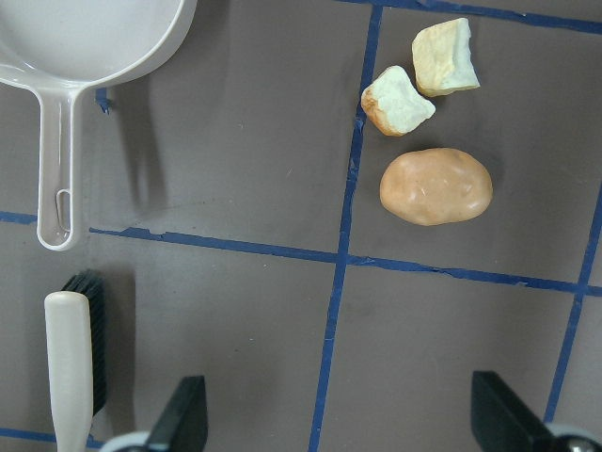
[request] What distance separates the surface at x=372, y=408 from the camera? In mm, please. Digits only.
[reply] 455
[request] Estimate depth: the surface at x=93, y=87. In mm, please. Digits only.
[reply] 349
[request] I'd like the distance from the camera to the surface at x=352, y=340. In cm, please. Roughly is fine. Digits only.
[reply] 44
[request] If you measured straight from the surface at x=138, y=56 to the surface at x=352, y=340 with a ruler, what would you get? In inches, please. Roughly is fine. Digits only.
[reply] 13
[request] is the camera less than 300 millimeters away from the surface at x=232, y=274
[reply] no
